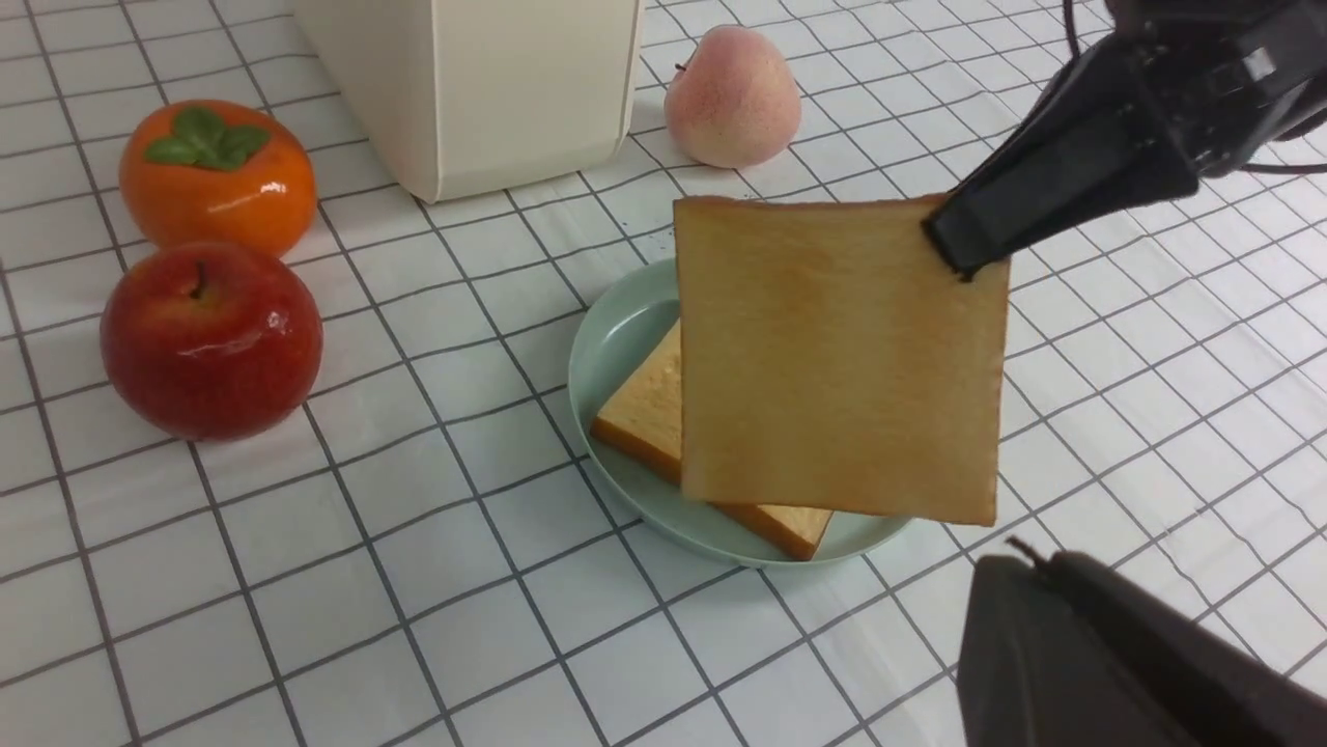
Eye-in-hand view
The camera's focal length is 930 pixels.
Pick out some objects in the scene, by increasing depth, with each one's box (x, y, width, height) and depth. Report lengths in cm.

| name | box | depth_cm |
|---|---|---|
| bread slice | [675, 197, 334, 329] | 32.7 |
| red apple | [100, 244, 223, 197] | 35.6 |
| orange persimmon | [119, 100, 198, 157] | 41.8 |
| bread slice | [590, 325, 242, 235] | 43.3 |
| white box | [293, 0, 351, 202] | 43.7 |
| light green plate | [568, 259, 338, 309] | 49.0 |
| pink peach | [664, 26, 137, 142] | 53.7 |

